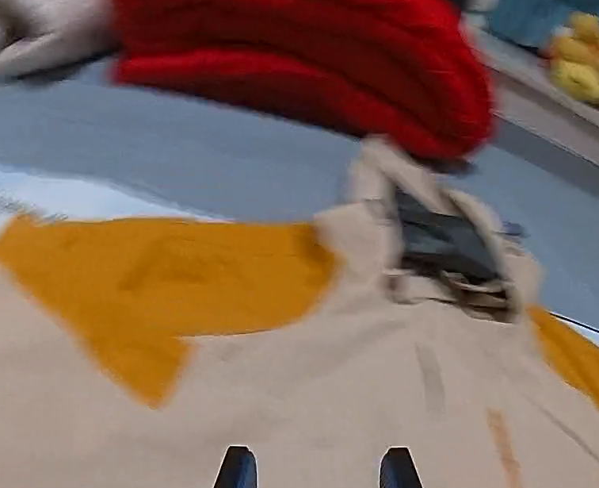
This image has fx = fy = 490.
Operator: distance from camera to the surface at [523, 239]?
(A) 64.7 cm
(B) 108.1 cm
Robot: A
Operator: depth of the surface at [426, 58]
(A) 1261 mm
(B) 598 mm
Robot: B
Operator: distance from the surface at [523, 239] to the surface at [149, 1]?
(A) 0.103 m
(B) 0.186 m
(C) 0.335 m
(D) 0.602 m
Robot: D
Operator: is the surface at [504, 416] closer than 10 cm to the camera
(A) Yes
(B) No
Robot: B
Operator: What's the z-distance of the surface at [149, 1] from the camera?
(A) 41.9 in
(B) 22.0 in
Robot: B
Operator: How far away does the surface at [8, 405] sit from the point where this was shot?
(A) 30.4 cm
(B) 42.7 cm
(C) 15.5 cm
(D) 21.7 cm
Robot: D
